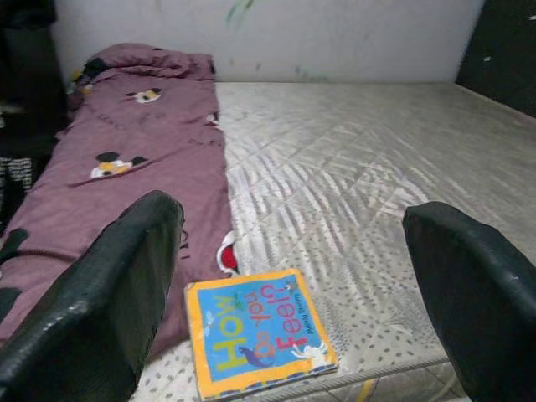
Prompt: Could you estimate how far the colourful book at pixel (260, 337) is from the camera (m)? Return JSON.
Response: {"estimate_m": 0.462}

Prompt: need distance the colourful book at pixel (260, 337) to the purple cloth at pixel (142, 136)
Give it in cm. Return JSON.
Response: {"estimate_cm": 66.6}

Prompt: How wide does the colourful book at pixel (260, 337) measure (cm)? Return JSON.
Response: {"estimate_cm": 17.9}

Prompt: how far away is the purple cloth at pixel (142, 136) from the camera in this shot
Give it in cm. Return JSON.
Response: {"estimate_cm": 92.0}

